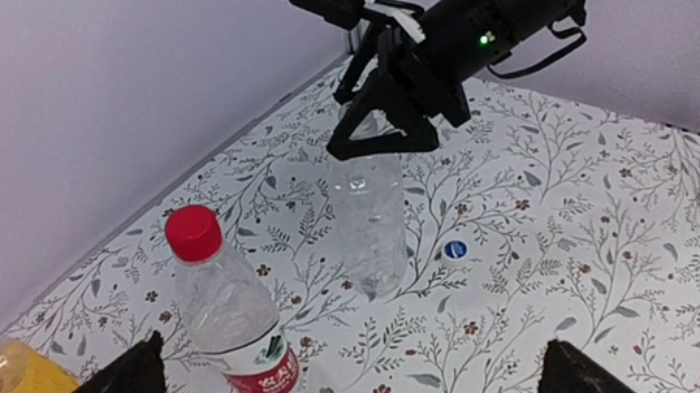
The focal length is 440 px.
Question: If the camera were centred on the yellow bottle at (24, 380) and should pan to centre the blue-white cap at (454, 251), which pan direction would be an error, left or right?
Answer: left

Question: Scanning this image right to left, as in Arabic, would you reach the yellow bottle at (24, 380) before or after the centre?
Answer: after

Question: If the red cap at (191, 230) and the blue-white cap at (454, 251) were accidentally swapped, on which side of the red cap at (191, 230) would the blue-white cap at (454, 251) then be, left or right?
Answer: left

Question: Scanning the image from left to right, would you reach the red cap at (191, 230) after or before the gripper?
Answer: before

